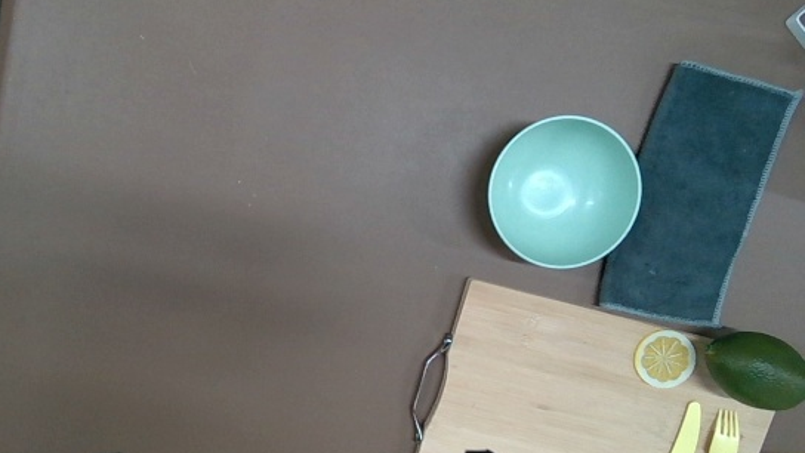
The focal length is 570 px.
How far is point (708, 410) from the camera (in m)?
0.562
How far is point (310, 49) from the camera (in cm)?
53.8
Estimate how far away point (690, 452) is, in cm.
56.7
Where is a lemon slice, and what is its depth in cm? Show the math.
Pixel: (665, 354)
Endpoints: (635, 358), (694, 358)
Size in the image = 694 - 635 = 59 px
Real size: about 5.7 cm
Depth = focal length * real size / size in the image = 570 * 5.7 / 59 = 55.1 cm
